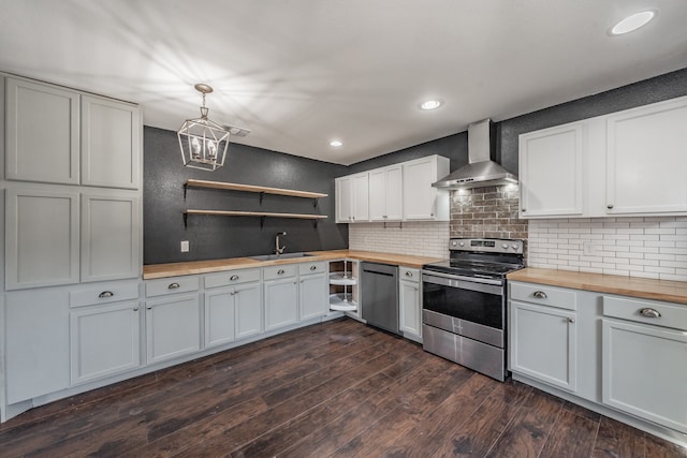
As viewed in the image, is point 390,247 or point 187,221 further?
point 390,247

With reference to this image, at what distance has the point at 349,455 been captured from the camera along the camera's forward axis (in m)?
1.63

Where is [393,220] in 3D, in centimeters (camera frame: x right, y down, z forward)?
(69, -12, 379)

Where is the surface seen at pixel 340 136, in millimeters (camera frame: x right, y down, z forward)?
(-34, -1160, 3457)

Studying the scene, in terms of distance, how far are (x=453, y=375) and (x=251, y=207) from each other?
3094 mm

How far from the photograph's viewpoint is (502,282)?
2.38 m

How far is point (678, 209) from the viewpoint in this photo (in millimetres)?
1892

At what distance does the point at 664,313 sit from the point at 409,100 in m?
2.34

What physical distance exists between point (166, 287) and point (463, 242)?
318cm

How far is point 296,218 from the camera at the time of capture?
4.29 meters

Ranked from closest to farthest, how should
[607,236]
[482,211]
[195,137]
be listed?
[195,137] < [607,236] < [482,211]

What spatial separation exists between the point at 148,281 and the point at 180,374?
2.99 feet

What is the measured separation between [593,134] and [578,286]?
1.25 meters

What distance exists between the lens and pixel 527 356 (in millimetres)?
2279

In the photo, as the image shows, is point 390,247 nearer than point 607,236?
No

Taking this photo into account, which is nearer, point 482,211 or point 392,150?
point 482,211

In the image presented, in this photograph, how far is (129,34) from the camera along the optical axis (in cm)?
163

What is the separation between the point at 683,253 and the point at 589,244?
524mm

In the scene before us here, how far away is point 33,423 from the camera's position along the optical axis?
1923mm

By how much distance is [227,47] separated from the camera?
1753 millimetres

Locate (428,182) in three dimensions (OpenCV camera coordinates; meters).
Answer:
(1.05, -0.57, 3.37)

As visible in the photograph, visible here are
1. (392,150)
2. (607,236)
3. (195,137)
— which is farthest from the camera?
(392,150)

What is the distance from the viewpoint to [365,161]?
465 centimetres
